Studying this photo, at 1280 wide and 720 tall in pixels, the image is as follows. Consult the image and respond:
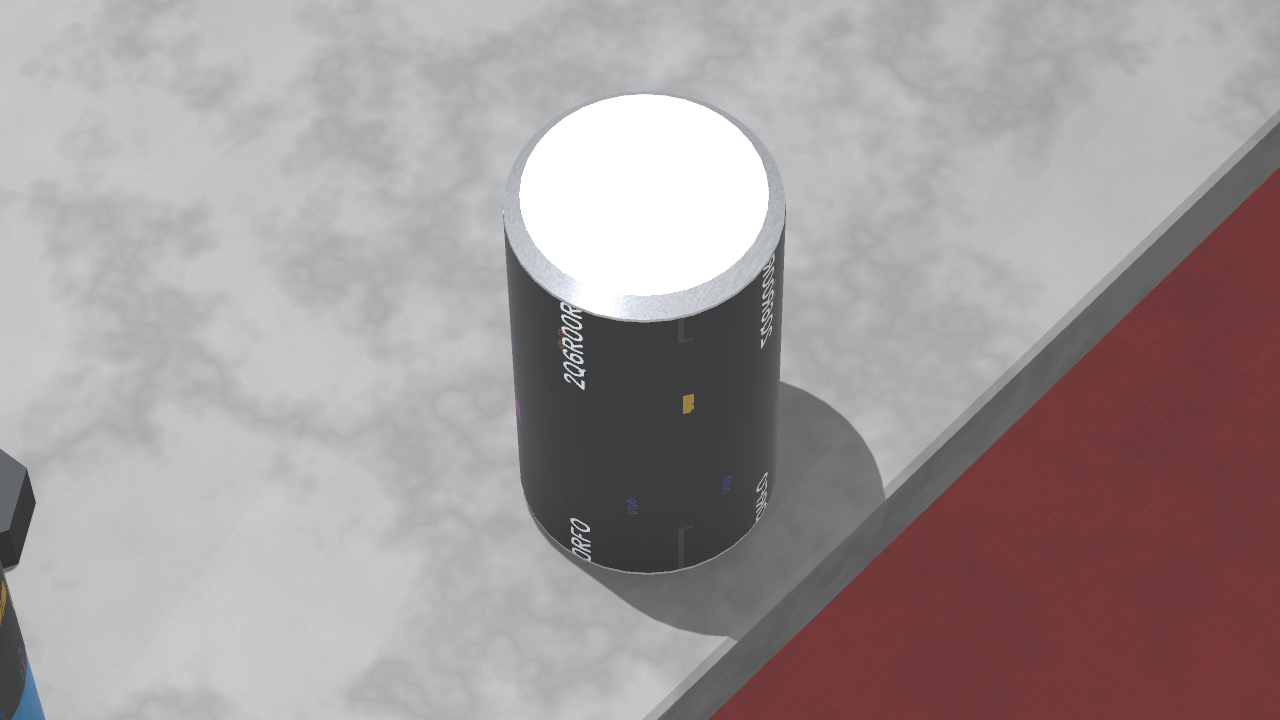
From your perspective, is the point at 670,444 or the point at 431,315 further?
the point at 431,315

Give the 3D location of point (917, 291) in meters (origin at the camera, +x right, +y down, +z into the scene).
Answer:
(0.074, -0.018, 1.040)

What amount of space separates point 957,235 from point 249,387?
19.4 cm

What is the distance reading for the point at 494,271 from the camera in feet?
3.427

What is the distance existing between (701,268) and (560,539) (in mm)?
120

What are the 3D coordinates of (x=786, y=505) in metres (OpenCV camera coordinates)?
(0.038, 0.037, 1.003)

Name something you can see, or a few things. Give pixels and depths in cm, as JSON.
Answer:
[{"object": "can", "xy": [646, 328], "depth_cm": 89.5}]

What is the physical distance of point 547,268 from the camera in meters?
0.897

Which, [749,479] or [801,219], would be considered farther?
[801,219]

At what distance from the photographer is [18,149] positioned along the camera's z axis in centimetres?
106.9

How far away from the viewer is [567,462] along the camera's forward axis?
37.59 inches

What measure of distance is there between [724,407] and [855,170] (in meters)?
0.148

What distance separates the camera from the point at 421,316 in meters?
1.037

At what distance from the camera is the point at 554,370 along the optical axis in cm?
92.4

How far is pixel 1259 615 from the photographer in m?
1.963

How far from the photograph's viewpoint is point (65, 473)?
101.0cm

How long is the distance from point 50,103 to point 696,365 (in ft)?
0.827
